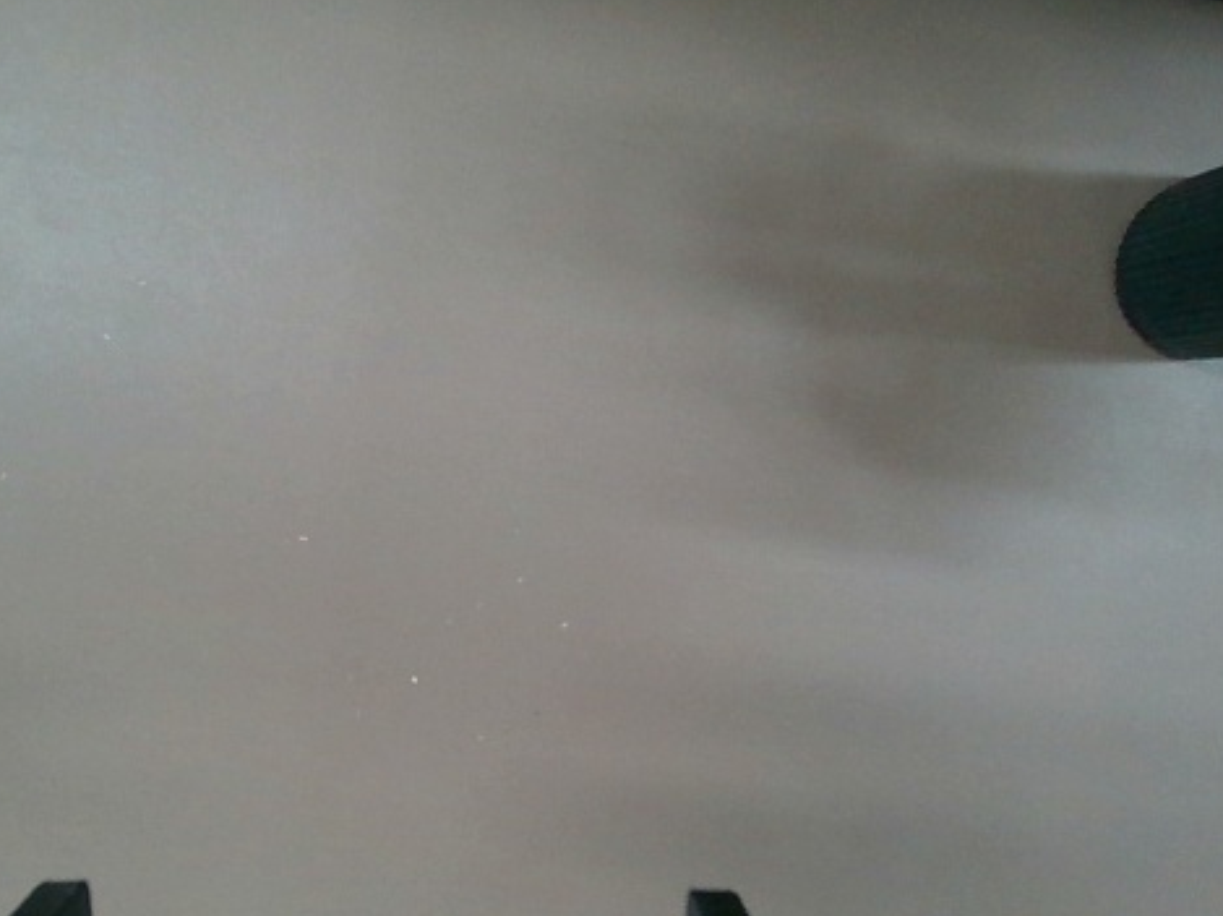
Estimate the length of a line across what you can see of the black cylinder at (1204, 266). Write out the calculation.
Actual size ≈ 8.6 cm
Edge pixels: (1204, 173), (1204, 356)
Size in the image = 356 - 173 = 183 px
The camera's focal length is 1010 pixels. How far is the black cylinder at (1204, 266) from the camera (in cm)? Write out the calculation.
Depth = focal length · actual size / size in the image = 1010 · 8.6 / 183 = 47.5 cm
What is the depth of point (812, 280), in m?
0.530
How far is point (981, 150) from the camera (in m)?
0.521
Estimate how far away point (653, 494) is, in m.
0.546
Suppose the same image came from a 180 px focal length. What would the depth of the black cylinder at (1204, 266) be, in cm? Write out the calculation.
Depth = focal length · actual size / size in the image = 180 · 8.6 / 183 = 8.5 cm
